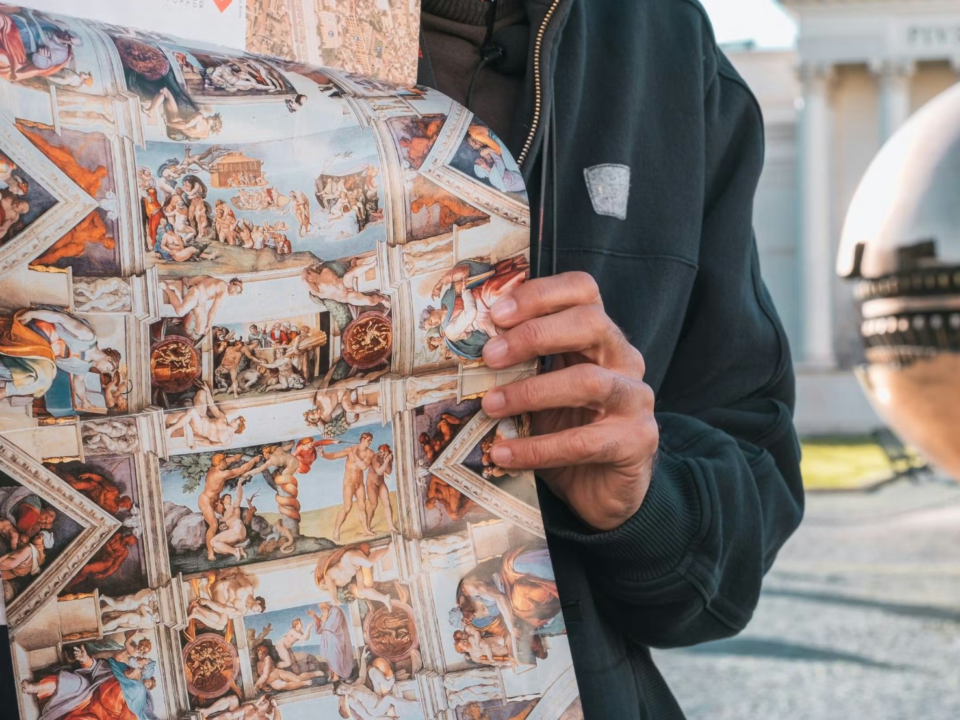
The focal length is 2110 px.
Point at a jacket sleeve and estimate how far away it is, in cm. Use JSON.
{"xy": [710, 427], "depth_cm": 126.4}
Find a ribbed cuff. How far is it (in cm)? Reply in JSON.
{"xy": [644, 527], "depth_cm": 116.5}
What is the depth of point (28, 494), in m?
0.908
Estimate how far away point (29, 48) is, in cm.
91.0
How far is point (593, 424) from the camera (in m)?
1.062
